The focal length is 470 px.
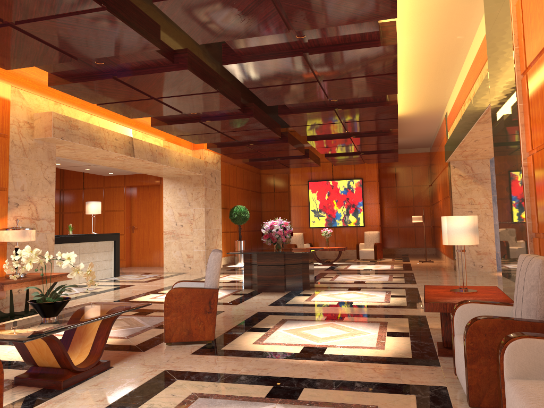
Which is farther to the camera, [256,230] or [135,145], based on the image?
[256,230]

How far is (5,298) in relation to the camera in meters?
6.95

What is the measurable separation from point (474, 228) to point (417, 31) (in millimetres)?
3973

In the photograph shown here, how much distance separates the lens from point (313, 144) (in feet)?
39.6

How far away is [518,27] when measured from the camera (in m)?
4.80

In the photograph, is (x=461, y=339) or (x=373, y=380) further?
(x=373, y=380)

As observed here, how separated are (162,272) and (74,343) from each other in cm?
939

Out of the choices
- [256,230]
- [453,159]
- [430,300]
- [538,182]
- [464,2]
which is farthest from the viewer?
[256,230]

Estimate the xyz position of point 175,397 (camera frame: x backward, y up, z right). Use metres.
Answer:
(-3.41, -1.54, -0.70)

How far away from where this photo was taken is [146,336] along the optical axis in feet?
17.6

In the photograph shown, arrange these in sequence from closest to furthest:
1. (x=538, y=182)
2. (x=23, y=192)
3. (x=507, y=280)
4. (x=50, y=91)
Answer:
(x=538, y=182) → (x=507, y=280) → (x=23, y=192) → (x=50, y=91)

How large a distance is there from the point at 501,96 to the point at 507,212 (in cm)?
135

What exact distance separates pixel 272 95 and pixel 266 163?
7.97 metres

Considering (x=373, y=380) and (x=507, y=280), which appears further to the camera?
(x=507, y=280)

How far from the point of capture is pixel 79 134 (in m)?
8.25

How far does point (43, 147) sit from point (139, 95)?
201 centimetres

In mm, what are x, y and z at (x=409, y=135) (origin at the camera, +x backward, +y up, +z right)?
(-15902, 1688, 4657)

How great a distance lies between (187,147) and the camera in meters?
13.3

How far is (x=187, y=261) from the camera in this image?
44.0 ft

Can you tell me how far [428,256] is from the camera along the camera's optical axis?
56.2 feet

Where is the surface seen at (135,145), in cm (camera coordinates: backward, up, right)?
(-1000, 85, -289)

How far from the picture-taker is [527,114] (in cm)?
464

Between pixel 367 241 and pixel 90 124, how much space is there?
10594 millimetres
